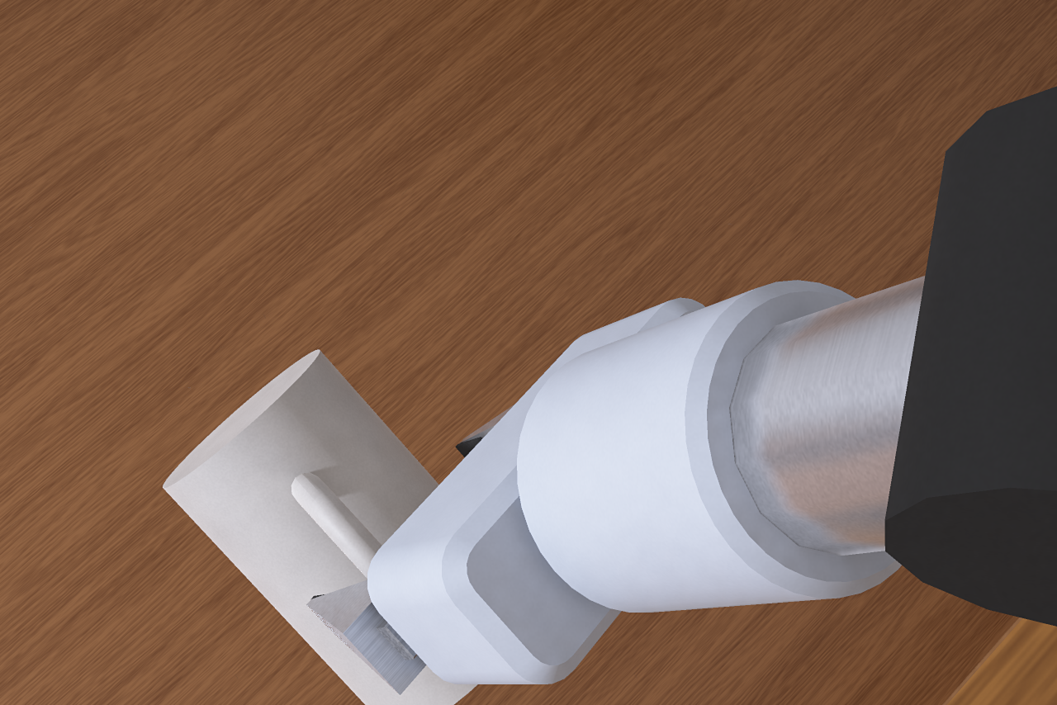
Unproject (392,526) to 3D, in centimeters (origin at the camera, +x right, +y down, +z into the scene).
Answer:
(-4.4, 5.6, 48.5)

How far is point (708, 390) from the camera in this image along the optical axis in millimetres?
286

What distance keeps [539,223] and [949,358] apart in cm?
138.3

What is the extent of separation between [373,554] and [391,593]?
0.083 meters

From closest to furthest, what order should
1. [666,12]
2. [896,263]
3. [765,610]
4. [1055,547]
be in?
[1055,547], [765,610], [896,263], [666,12]

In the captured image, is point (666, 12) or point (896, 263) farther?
point (666, 12)

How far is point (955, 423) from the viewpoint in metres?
0.217

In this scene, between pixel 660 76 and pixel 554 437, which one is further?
pixel 660 76

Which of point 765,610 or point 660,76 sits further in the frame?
point 660,76

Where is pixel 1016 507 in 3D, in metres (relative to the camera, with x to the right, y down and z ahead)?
(0.068, 0.022, 0.209)

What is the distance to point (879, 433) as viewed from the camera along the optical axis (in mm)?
251

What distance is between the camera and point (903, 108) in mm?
1654

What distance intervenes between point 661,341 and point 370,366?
1237 millimetres

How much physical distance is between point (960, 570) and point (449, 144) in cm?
143.3

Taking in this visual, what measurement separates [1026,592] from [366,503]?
276 millimetres

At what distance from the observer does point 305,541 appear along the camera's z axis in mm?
478

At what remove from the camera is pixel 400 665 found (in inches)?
15.22

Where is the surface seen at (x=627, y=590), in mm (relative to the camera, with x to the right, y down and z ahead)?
(22, 52, 329)

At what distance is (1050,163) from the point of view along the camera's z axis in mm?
225

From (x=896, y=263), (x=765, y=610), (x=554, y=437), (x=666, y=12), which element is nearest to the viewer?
(x=554, y=437)

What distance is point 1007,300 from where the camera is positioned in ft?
0.719

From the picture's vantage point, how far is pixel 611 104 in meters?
1.658

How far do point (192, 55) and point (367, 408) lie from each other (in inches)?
50.34
